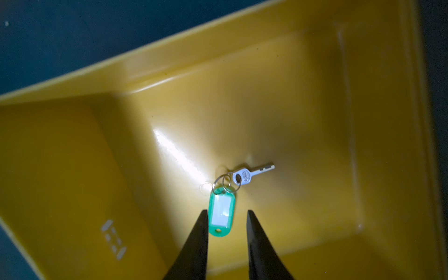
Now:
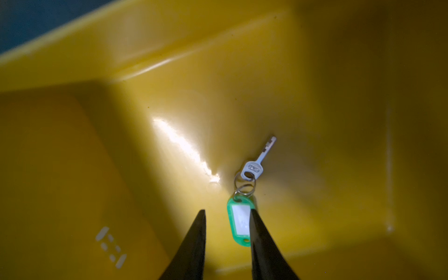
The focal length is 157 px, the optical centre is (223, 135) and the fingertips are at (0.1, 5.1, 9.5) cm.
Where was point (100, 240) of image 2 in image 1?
[105, 231]
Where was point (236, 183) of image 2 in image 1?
[224, 181]
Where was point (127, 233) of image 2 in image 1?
[127, 226]
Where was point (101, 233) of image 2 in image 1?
[106, 225]
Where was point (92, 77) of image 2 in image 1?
[105, 91]
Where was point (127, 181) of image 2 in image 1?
[129, 182]
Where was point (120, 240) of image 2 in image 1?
[121, 233]
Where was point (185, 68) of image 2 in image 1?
[186, 85]
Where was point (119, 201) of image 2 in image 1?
[121, 198]
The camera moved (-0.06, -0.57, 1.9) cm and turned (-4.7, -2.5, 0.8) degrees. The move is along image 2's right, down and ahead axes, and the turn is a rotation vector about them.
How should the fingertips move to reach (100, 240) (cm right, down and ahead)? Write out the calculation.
In image 1: (105, 231)
Lens distortion: small
With the camera's turn undone = (105, 231) rotated by (4.7, 2.5, -0.8) degrees = (121, 213)
Disparity in y = 213 - 240 = -27 px
Pixels from centre = 213 - 135 = 78 px
Depth = (focal length × move down - pixels from centre × move ahead) / disparity = (157 × (-0.57) - 78 × 1.9) / (-27) = (-89.49 - 148.2) / (-27) = -237.69 / (-27) = 8.8 cm
Right of the camera ≈ -6.9 cm
Down from the camera ≈ 5.5 cm
Offset = (right, down, depth) - fingertips = (-6.9, 5.5, 8.8) - (0.1, 5.1, 9.5) = (-7.0, 0.4, -0.7) cm
Between the fingers? no
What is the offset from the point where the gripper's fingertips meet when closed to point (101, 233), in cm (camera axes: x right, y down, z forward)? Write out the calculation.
In image 1: (106, 225)
Lens distortion: small
With the camera's turn undone = (106, 225) rotated by (4.7, 2.5, -0.8) degrees = (122, 208)
Disparity in y = 208 - 233 = -25 px
Pixels from centre = 208 - 135 = 73 px
Depth = (focal length × move down - pixels from centre × move ahead) / disparity = (157 × (-0.57) - 73 × 1.9) / (-25) = (-89.49 - 138.7) / (-25) = -228.19 / (-25) = 9.1 cm
Right of the camera ≈ -7.1 cm
Down from the camera ≈ 5.3 cm
Offset = (right, down, depth) - fingertips = (-7.1, 5.3, 9.1) - (0.1, 5.1, 9.5) = (-7.2, 0.2, -0.4) cm
Between the fingers? no
